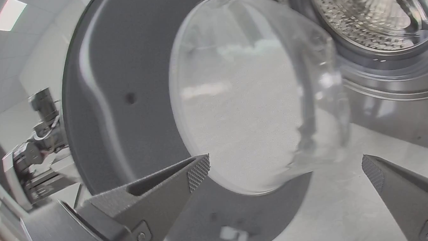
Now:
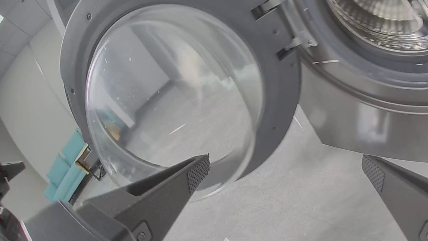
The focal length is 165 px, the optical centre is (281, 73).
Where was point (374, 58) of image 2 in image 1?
[347, 52]
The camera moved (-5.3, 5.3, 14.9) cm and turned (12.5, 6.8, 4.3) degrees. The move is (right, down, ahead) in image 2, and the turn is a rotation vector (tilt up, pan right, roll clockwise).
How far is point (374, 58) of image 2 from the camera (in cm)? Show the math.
Same point in image 1: (347, 52)
Lens distortion: too large to triangulate
Depth by eye ≈ 27.9 cm
